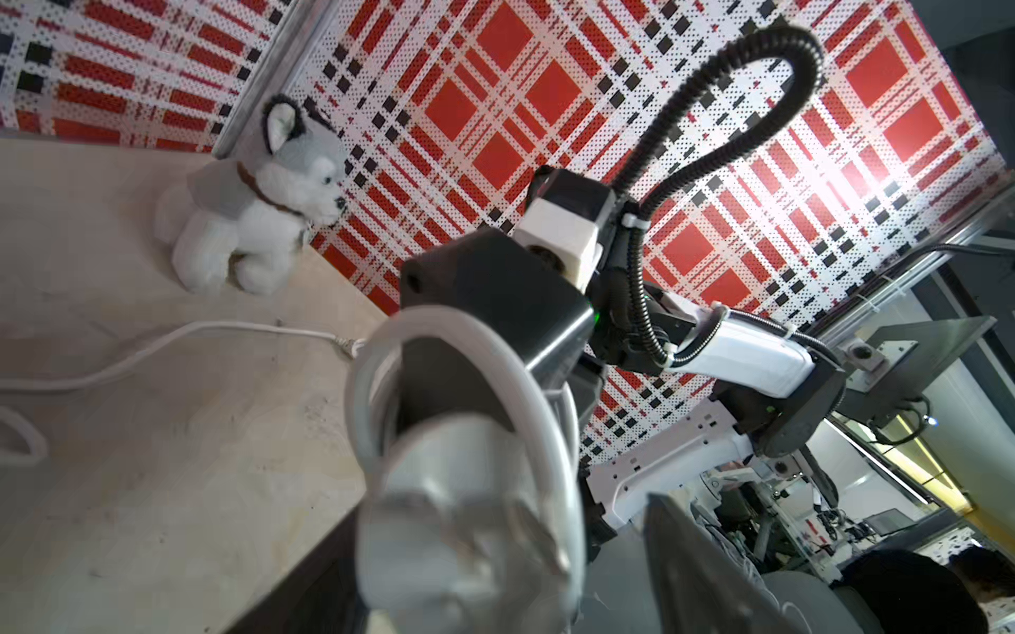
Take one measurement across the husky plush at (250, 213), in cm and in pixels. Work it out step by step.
Actual span ≈ 23.4 cm
Edge pixels: (179, 277), (337, 137)
Span in the image = √((337 − 179)² + (277 − 137)²) = 211 px
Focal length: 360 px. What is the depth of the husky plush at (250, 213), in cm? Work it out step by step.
Distance from the camera = focal length × actual span / span in the image = 360 × 23.4 / 211 = 39.9 cm
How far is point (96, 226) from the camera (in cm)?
38.1
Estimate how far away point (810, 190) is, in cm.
62.6
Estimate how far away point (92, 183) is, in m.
0.41
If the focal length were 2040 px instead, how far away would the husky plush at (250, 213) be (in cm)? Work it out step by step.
Distance from the camera = focal length × actual span / span in the image = 2040 × 23.4 / 211 = 226.2 cm
